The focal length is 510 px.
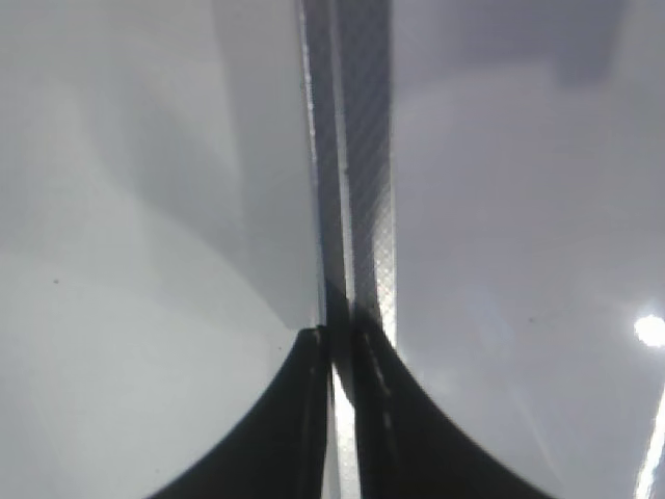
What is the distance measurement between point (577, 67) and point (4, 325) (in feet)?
0.44

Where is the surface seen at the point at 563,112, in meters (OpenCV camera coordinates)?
(0.048, -0.025, 0.107)

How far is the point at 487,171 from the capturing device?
113 millimetres

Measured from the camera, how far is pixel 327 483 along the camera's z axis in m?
0.15

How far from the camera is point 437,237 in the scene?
0.391ft

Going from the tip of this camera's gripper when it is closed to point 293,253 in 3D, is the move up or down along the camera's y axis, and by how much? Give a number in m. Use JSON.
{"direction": "up", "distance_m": 0.031}

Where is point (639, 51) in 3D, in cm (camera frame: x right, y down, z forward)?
(6.2, -3.6, 10.3)

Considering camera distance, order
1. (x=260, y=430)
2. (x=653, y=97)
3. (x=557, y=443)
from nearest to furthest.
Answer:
(x=260, y=430), (x=653, y=97), (x=557, y=443)

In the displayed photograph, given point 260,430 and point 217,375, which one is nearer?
point 260,430

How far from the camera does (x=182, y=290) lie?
0.12m

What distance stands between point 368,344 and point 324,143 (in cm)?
4.3

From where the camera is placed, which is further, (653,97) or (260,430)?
(653,97)

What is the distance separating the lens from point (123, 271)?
11.4 cm

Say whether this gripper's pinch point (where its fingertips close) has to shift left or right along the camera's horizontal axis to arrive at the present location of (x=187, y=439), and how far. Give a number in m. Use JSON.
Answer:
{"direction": "left", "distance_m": 0.041}

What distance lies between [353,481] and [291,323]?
0.06 meters

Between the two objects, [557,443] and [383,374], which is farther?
[557,443]

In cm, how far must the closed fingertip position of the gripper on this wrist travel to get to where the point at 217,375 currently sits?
3.3

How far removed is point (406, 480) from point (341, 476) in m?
0.09

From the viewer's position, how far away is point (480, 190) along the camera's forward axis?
4.53 inches

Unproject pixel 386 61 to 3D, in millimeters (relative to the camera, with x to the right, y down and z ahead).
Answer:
(11, -34, 101)

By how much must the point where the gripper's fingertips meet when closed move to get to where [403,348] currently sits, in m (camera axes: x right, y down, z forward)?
(0.016, -0.005, 0.012)

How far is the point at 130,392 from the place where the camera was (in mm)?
128

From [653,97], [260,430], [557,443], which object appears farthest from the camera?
[557,443]

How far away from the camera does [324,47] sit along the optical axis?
0.327 feet

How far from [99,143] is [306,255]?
1.91 inches

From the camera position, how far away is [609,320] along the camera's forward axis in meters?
0.14

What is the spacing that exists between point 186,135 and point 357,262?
4.6 cm
